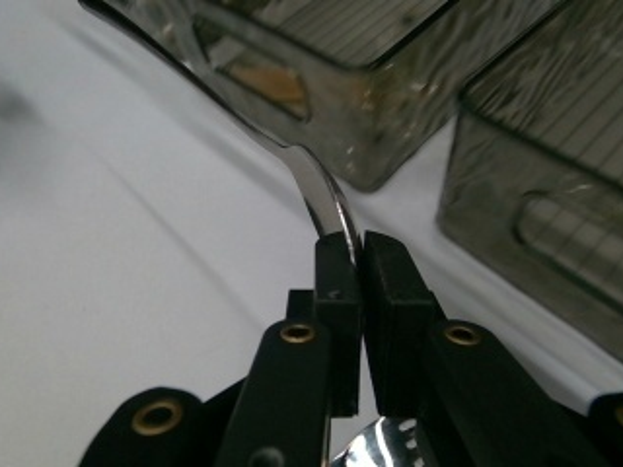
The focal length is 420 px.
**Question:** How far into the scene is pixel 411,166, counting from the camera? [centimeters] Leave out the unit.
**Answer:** 22.0

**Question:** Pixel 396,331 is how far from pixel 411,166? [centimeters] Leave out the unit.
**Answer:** 16.1

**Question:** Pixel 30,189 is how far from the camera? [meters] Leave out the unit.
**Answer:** 0.256

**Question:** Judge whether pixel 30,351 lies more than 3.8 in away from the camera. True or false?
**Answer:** true

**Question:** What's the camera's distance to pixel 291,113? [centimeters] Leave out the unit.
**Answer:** 20.9

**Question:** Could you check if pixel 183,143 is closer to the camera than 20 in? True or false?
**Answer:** true

